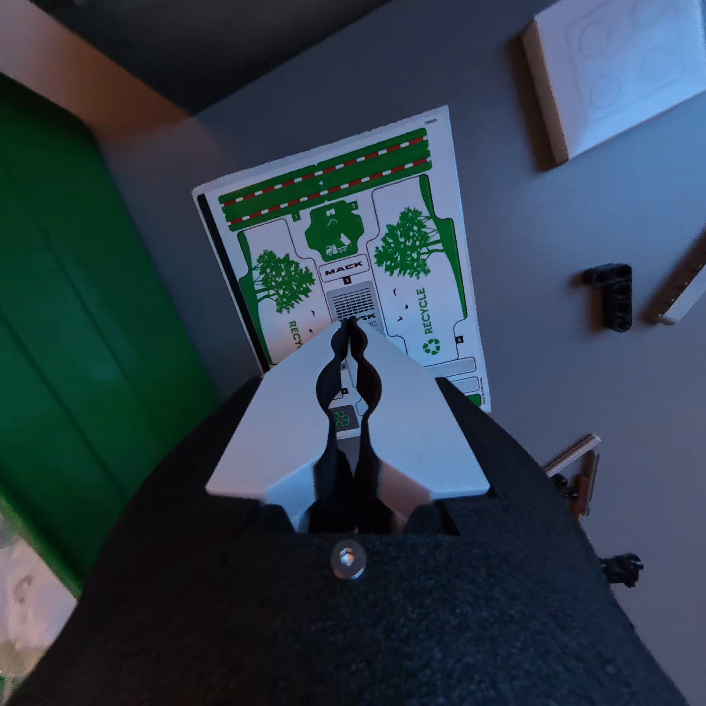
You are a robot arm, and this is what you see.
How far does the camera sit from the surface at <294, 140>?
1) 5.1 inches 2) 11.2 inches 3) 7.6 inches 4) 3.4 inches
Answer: 1
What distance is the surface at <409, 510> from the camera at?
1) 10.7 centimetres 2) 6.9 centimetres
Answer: 2
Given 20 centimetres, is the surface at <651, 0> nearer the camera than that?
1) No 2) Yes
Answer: 2
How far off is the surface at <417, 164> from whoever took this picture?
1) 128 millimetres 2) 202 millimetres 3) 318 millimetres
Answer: 1
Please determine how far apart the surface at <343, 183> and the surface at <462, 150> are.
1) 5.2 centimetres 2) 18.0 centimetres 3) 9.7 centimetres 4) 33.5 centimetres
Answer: 1
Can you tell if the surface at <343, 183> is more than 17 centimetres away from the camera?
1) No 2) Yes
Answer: 1
